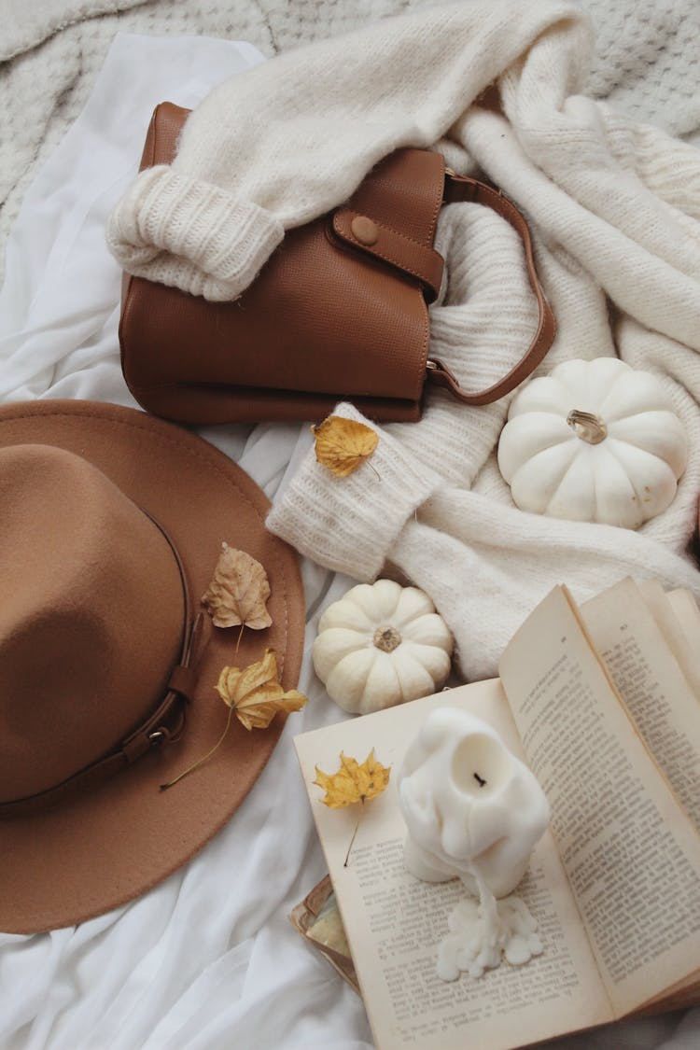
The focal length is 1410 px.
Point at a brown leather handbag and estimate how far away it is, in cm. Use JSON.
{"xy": [315, 308], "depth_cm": 92.4}
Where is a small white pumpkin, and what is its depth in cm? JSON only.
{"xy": [593, 443], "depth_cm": 92.5}
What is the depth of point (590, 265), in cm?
97.9
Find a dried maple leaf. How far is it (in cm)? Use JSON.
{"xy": [250, 700], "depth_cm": 89.2}
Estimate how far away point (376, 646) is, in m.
0.920
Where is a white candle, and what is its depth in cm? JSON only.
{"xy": [472, 836], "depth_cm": 74.5}
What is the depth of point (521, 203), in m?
0.994
